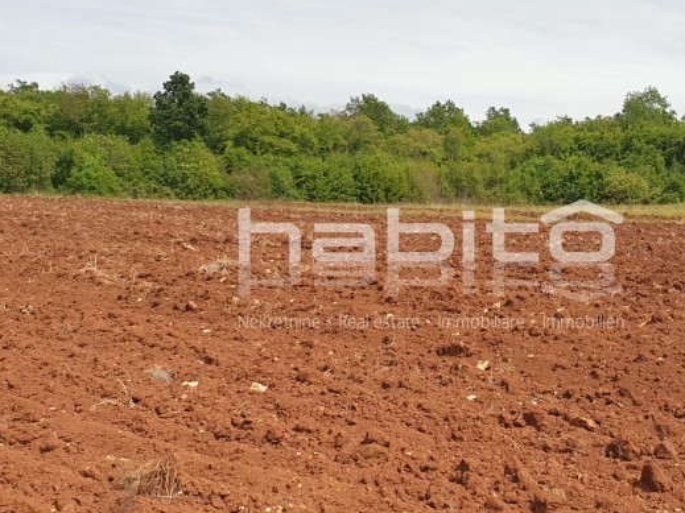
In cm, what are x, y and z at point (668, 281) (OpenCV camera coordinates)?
(528, 41, 1390)

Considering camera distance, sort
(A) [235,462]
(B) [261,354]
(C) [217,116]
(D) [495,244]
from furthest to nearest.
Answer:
(C) [217,116] → (D) [495,244] → (B) [261,354] → (A) [235,462]

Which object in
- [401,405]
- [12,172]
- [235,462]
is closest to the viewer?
[235,462]

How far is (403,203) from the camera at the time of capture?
50769 mm

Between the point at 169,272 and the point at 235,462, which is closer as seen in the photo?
the point at 235,462

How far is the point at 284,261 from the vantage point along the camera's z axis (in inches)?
595

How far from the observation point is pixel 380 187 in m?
53.6

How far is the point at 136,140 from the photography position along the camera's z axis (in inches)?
2766

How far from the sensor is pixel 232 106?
6870 centimetres

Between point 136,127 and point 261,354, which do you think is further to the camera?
point 136,127

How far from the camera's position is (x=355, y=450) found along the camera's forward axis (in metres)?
6.13

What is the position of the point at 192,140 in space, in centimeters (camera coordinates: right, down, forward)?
(-1076, -844, 6605)

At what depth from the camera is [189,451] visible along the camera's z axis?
19.8 feet

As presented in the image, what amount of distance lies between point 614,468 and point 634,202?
4837cm

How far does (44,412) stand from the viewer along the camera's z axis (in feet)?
21.9

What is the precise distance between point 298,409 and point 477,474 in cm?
177

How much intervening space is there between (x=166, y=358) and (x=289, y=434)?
2347 mm

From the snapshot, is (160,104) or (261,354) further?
(160,104)

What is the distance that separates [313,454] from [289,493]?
70cm

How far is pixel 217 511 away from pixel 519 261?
464 inches

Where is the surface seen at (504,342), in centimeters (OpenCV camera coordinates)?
(176, 93, 942)

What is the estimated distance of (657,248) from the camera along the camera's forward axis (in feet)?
64.7

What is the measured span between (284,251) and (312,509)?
1197 centimetres
